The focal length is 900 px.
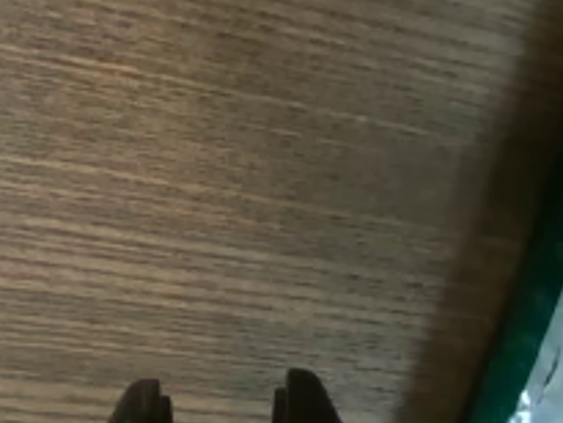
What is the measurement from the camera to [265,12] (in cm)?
12.2

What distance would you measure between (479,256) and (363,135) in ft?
0.100

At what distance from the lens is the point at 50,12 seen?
4.48 inches

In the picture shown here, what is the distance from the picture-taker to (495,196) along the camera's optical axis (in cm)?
14.4

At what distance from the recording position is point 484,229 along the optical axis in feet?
0.480

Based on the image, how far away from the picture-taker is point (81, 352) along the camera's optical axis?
0.443 ft

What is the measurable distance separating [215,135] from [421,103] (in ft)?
0.104

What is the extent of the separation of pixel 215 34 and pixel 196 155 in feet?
0.058

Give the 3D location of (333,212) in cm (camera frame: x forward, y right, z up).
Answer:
(13.7, 0.8, 0.0)

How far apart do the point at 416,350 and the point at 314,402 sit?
0.219ft

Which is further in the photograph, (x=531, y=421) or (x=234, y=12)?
(x=531, y=421)

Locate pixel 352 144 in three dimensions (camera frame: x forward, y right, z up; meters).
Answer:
(0.134, 0.010, 0.010)

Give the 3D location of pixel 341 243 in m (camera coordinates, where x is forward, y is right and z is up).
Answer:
(0.140, 0.009, -0.005)

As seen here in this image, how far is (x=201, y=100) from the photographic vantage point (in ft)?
0.409

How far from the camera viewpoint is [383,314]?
0.147m

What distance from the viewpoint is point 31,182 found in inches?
4.82

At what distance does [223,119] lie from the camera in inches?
4.98
